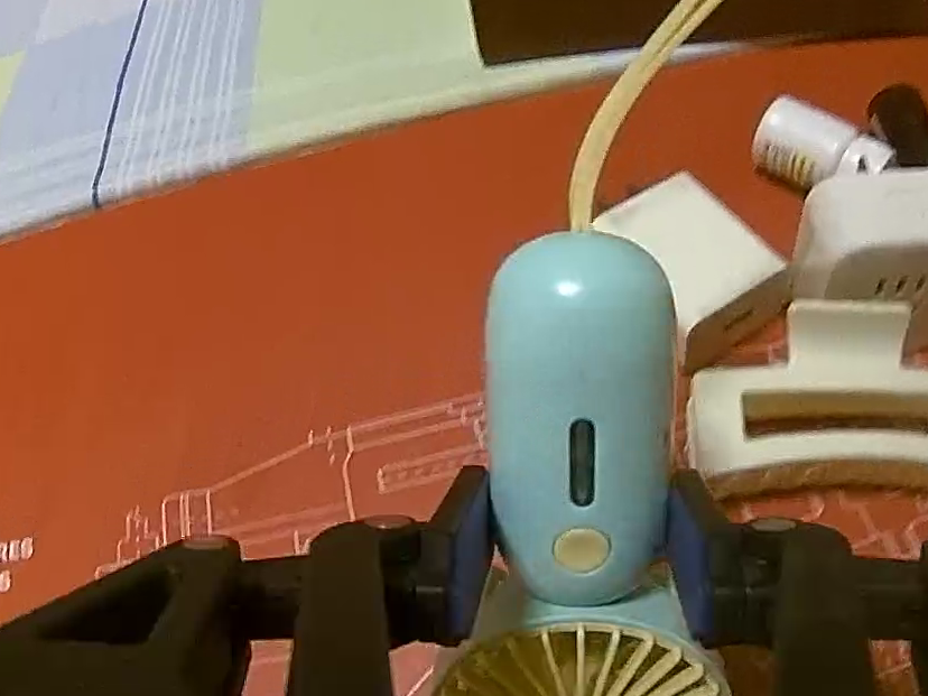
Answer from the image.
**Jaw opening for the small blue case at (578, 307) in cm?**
3.0 cm.

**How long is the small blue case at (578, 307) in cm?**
6.2 cm.

